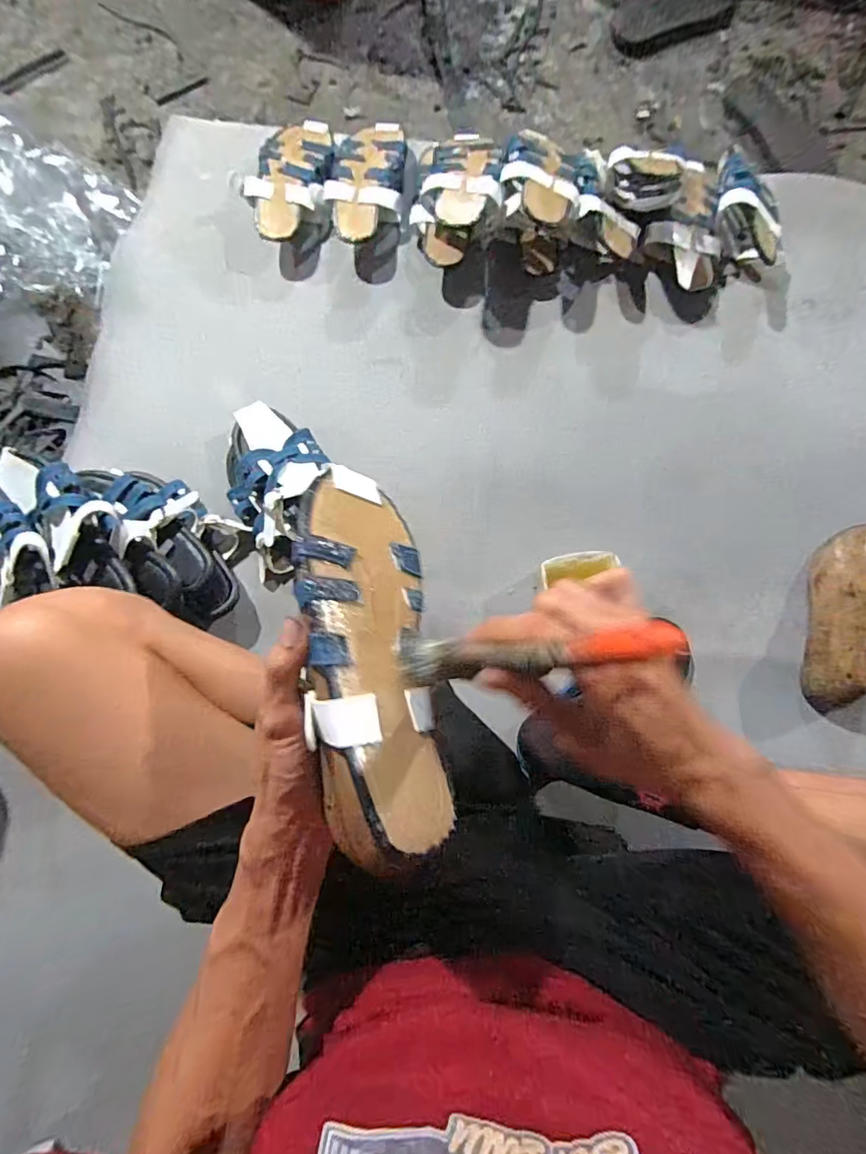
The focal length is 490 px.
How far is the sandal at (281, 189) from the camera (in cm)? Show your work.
Edge pixels: (305, 121), (277, 242)
Physical size ≈ 18.7 cm
Size in the image = √((305 - 277)² + (242 - 121)²) = 124 px
Distance from the camera = focal length × physical size / size in the image = 490 × 18.7 / 124 = 73.9 cm
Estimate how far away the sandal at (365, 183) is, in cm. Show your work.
Edge pixels: (370, 126), (358, 244)
Physical size ≈ 17.5 cm
Size in the image = √((370 - 358)² + (244 - 126)²) = 119 px
Distance from the camera = focal length × physical size / size in the image = 490 × 17.5 / 119 = 72.1 cm
